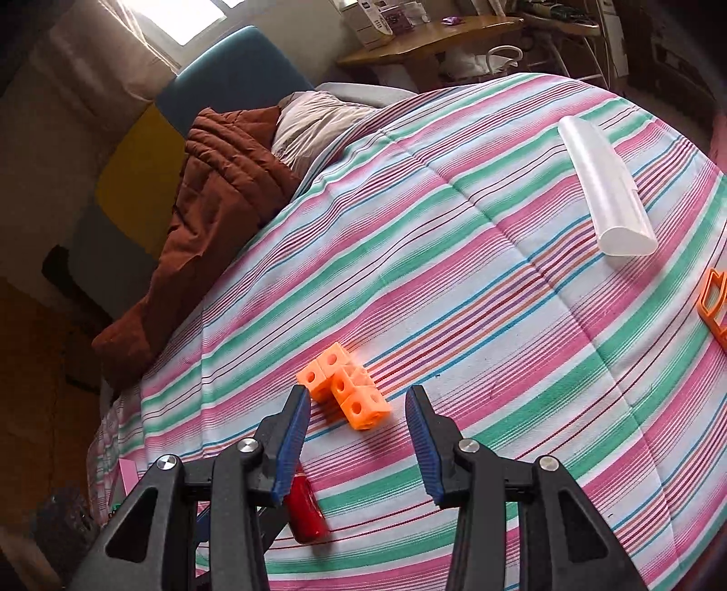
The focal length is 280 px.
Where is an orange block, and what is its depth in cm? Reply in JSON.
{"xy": [311, 376], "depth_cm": 18.8}
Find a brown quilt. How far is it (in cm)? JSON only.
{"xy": [233, 187], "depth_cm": 32.3}
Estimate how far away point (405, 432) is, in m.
0.158
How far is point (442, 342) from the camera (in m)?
0.171
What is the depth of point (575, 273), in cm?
13.8
